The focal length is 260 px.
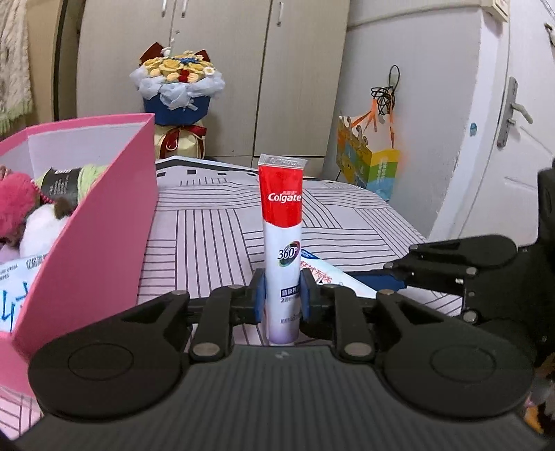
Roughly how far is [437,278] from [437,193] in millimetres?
570

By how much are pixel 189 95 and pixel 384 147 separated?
0.56 m

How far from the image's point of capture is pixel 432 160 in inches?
24.17

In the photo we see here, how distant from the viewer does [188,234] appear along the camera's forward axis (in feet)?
0.89

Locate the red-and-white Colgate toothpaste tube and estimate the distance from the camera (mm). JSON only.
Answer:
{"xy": [282, 239], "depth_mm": 141}

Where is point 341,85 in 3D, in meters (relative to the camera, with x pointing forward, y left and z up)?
(1.041, -0.274, 0.578)

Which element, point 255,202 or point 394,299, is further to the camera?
point 255,202

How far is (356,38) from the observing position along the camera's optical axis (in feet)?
2.94

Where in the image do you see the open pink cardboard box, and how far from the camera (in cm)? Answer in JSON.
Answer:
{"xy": [104, 222], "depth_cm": 11.9}

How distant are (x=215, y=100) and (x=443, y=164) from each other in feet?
2.58

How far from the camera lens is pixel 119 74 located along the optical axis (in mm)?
676

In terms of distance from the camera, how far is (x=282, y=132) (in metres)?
1.03

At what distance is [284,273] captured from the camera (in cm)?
14.3

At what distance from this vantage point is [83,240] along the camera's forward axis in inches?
3.58

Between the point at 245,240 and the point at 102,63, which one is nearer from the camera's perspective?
the point at 245,240

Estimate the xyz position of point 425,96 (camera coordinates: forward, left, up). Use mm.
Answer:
(609, -419, 341)

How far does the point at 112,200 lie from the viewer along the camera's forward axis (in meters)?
0.13

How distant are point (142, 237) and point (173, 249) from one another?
0.119 ft

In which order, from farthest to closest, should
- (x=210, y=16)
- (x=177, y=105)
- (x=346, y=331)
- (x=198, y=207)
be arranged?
(x=210, y=16), (x=177, y=105), (x=198, y=207), (x=346, y=331)
